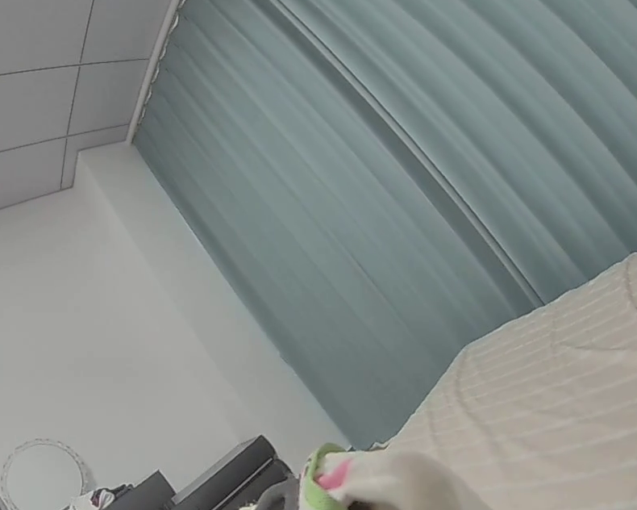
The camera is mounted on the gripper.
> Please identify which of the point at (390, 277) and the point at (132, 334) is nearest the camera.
The point at (390, 277) is closest.
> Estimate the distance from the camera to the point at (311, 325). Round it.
About 2.5 meters from the camera.
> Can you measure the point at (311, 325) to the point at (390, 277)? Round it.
That's roughly 0.7 meters.
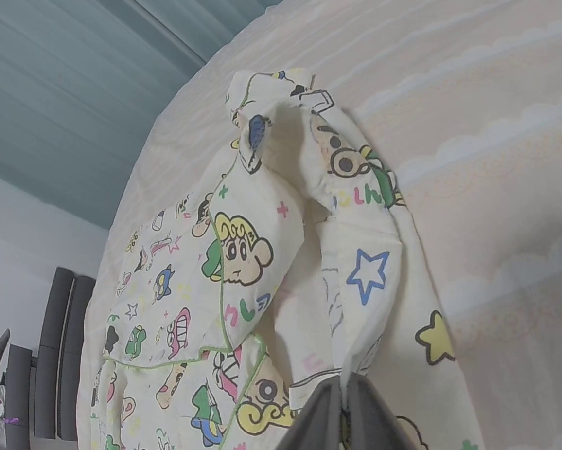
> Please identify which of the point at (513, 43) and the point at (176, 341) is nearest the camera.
The point at (513, 43) is closest.
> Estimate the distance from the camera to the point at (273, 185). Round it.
About 0.1 meters from the camera.
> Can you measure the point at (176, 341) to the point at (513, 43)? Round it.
That's roughly 0.4 meters.
